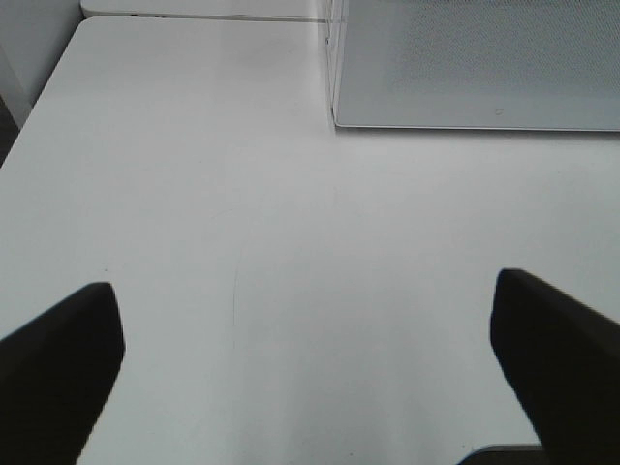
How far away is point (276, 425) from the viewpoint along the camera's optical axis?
0.337 metres

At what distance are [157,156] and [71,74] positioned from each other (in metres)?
0.189

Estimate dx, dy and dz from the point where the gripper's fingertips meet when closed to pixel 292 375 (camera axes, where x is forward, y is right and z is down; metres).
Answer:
(0.239, -0.012, 0.091)

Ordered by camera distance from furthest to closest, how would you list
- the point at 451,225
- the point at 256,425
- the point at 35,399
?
1. the point at 451,225
2. the point at 256,425
3. the point at 35,399

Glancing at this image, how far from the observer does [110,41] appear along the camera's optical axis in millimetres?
636

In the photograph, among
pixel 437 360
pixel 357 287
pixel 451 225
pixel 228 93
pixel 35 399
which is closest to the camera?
pixel 35 399

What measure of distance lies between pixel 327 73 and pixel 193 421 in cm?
43.5

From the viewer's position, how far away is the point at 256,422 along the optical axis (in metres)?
0.338

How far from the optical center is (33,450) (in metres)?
0.083

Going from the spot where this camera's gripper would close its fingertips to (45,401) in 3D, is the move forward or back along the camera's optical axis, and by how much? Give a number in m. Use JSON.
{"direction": "back", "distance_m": 0.034}

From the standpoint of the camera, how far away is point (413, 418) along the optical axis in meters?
0.344

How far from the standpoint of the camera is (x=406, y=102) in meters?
0.501

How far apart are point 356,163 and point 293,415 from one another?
264mm

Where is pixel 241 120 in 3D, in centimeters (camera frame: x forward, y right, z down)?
(54.5, -7.6, -10.3)

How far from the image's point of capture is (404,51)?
17.99 inches

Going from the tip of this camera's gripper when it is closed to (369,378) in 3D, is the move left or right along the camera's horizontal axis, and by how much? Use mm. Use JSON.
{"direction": "right", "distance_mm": 46}

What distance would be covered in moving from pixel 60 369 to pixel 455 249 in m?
0.392

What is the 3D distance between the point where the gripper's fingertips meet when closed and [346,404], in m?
0.253

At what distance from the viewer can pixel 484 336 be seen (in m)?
0.387

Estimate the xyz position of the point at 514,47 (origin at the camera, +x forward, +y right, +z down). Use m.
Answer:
(0.456, 0.195, -0.155)

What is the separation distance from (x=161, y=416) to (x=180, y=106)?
0.347 metres

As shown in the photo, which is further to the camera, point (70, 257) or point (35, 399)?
point (70, 257)

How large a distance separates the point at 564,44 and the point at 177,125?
1.310 feet

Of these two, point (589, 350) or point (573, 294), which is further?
point (573, 294)

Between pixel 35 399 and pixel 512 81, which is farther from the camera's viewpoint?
pixel 512 81

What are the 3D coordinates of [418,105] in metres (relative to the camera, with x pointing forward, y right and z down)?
(0.505, 0.116, -0.112)

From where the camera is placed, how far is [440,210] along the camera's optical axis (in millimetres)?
469
